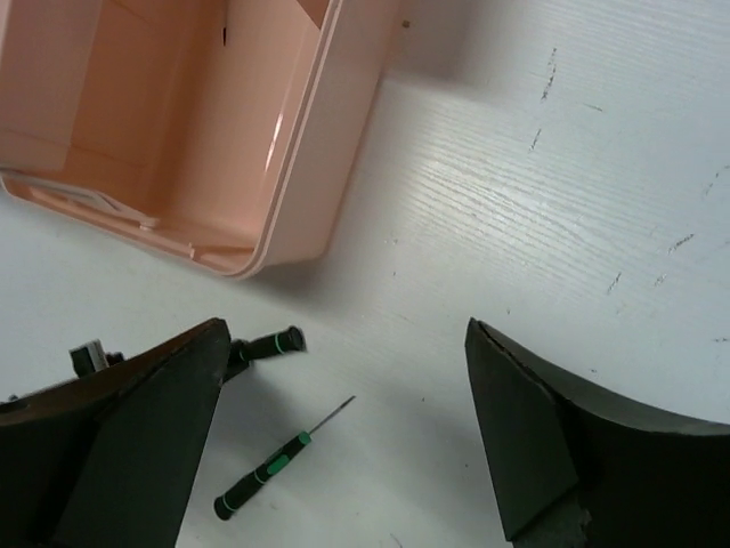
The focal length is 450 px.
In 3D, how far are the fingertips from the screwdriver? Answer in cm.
27.4 cm.
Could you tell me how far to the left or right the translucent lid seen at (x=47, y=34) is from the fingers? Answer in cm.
16.0 cm left.
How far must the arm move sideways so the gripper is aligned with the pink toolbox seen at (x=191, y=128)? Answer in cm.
14.3 cm left.
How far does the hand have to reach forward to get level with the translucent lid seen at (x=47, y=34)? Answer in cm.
16.2 cm.
